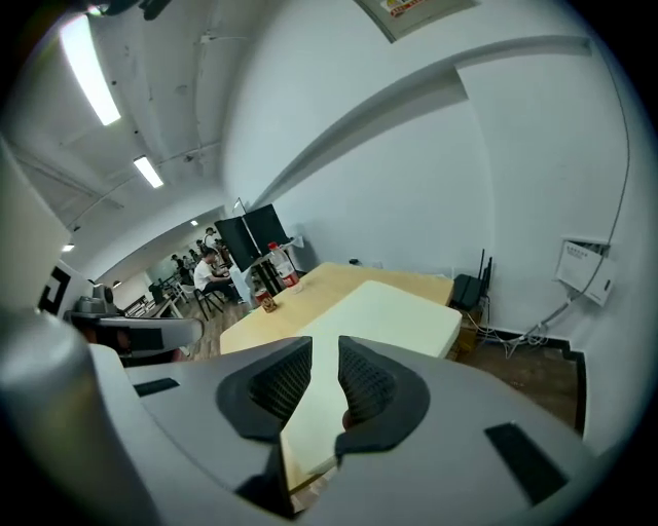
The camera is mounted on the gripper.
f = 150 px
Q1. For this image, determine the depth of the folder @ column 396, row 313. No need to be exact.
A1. about 28 centimeters

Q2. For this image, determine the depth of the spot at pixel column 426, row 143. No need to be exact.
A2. about 60 centimeters

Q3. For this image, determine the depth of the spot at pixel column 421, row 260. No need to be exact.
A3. about 96 centimeters

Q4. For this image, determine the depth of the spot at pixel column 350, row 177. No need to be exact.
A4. about 106 centimeters

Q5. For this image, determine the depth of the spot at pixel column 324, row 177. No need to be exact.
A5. about 123 centimeters

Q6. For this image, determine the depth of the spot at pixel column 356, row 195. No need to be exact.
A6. about 110 centimeters

